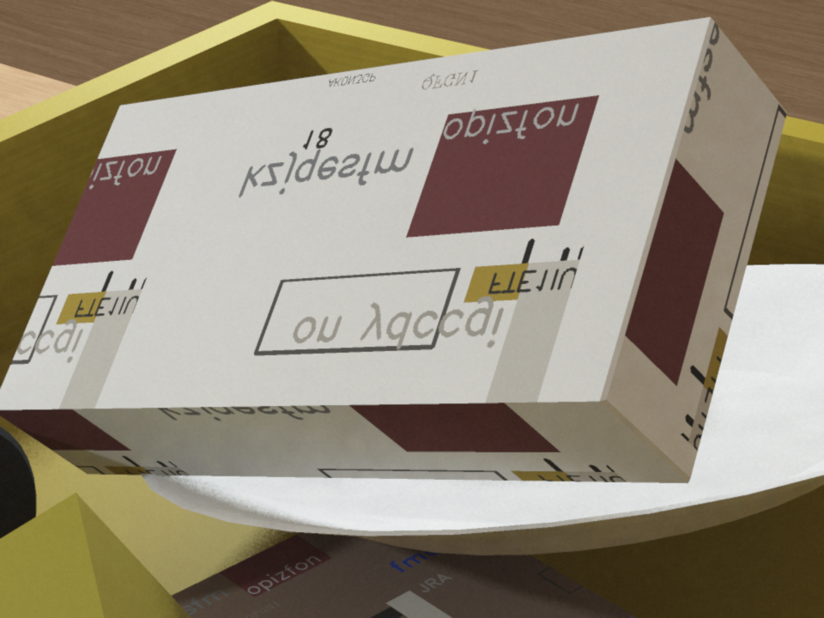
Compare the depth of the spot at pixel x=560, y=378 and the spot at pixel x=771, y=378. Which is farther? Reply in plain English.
The spot at pixel x=771, y=378, I'd say.
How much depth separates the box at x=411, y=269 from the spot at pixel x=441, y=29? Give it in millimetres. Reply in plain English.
About 2493 mm further away.
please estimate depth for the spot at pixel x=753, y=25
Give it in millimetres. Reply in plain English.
2918 mm from the camera.
